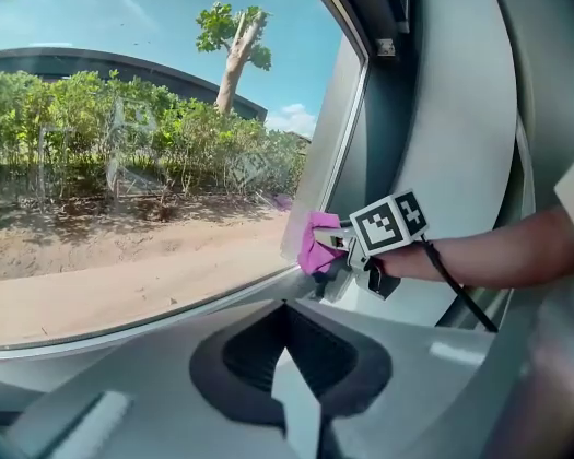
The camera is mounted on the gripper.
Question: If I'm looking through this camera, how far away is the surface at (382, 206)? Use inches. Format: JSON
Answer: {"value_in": 7.3}

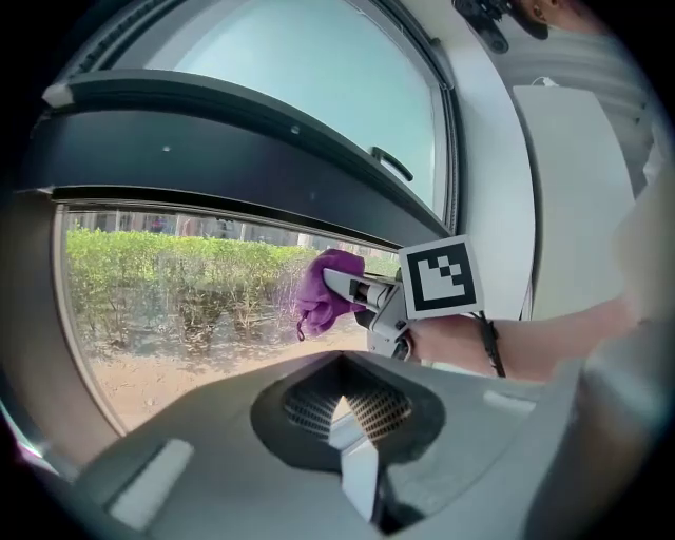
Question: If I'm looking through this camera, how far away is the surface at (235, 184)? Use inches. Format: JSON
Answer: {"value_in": 4.3}

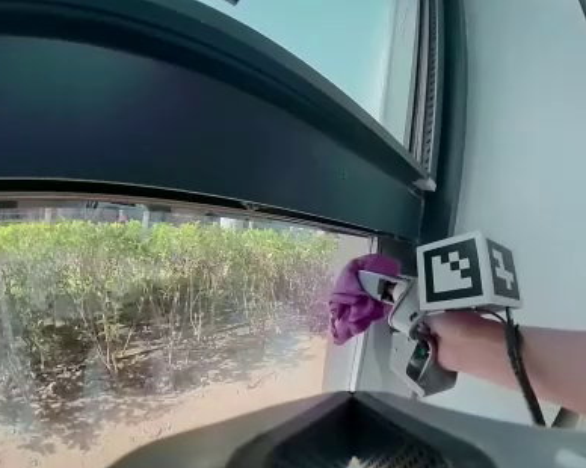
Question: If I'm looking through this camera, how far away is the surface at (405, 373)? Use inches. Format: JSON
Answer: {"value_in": 6.9}

